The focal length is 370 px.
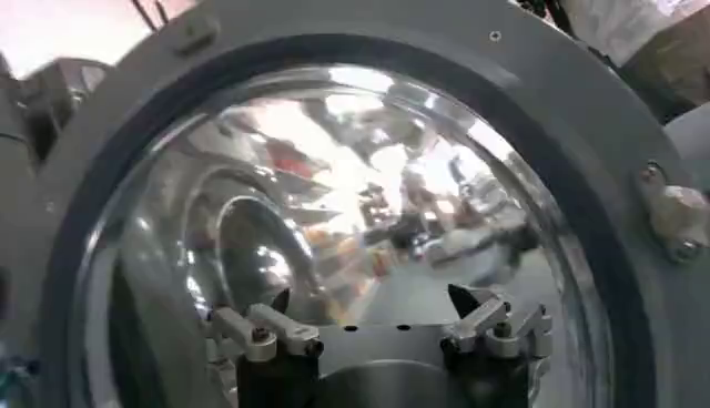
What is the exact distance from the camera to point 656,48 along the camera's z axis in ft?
3.555

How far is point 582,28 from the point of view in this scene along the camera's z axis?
1190mm

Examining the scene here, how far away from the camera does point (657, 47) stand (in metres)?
1.082

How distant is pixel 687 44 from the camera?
3.461 ft

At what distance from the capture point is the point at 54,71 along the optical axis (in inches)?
20.71

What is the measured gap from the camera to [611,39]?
1.150 meters
